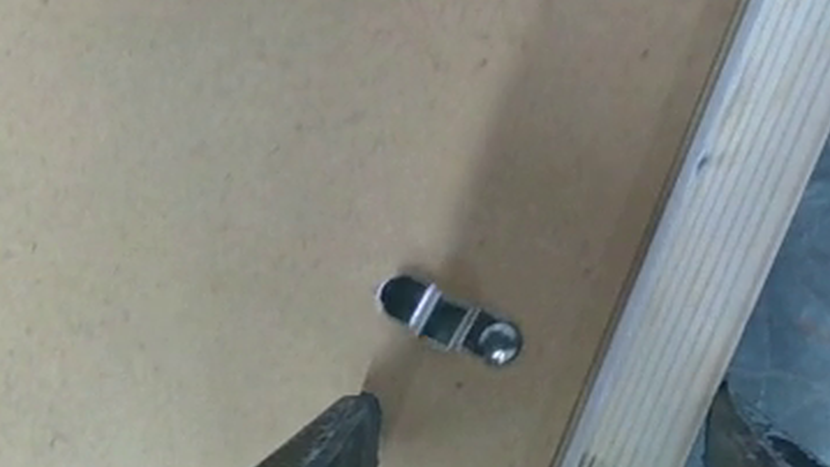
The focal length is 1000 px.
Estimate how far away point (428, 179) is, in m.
0.15
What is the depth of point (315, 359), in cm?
15.4
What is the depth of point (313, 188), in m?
0.15
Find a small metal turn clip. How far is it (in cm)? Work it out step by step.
Position in the image: (458, 327)
Endpoints: (380, 288), (516, 356)
Apparent size = √((516 - 380)² + (356 - 288)²) = 152 px
Physical size ≈ 2.3 cm
Distance from the camera = focal length · physical size / apparent size = 1000 · 2.3 / 152 = 15.1 cm
